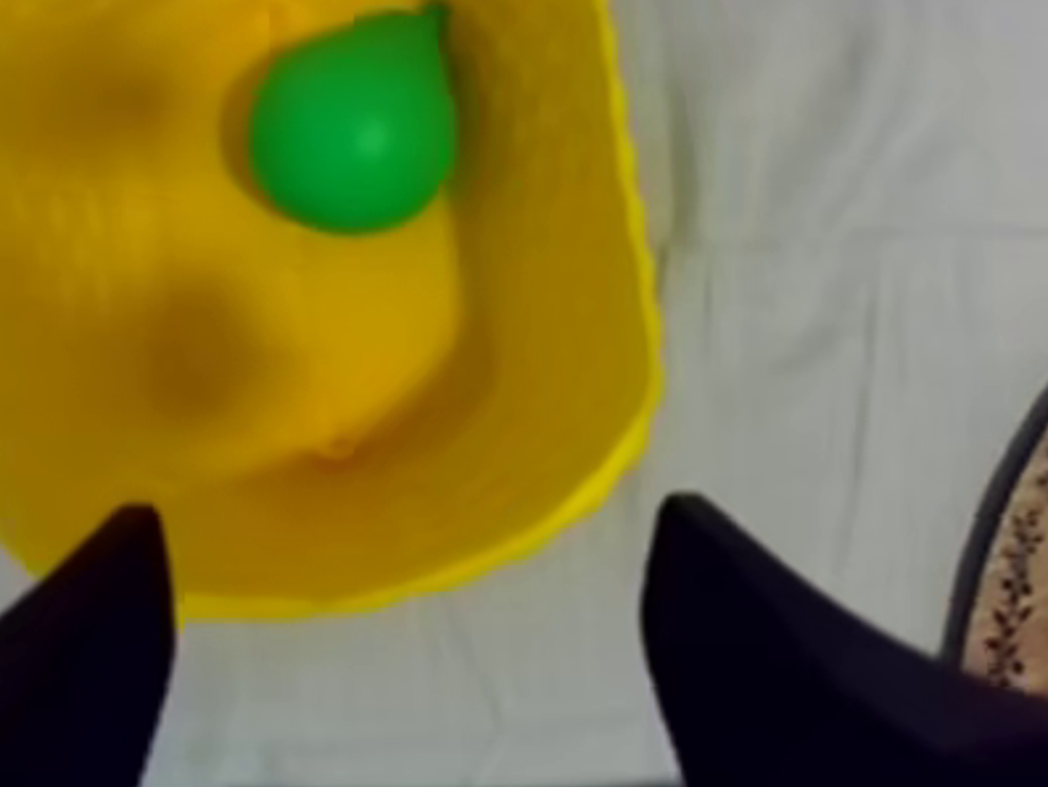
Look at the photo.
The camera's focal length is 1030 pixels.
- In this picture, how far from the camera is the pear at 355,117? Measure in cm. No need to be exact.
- 31 centimeters
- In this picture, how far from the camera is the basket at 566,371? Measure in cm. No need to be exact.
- 31 centimeters
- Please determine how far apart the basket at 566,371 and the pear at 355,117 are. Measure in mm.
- 102 millimeters
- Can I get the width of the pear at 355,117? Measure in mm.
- 67 millimeters
